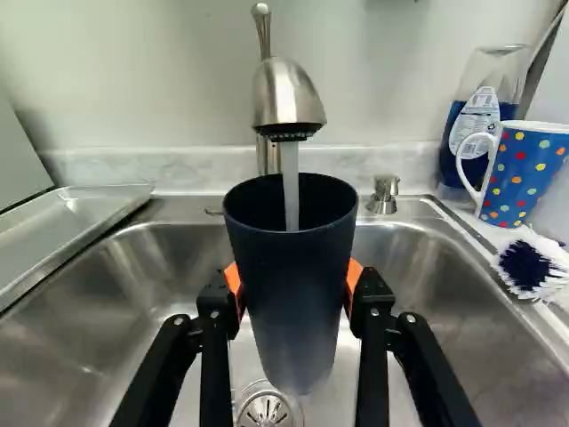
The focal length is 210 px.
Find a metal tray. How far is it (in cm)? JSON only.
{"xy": [93, 208], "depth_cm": 41.2}
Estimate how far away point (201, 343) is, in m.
0.112
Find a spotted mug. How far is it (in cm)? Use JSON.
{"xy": [528, 153], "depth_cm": 26.7}
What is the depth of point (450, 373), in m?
0.091
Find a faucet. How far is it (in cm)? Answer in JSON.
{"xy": [382, 200], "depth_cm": 36.6}
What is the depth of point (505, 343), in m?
0.205
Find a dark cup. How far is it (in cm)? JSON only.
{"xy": [293, 271], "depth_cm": 9.3}
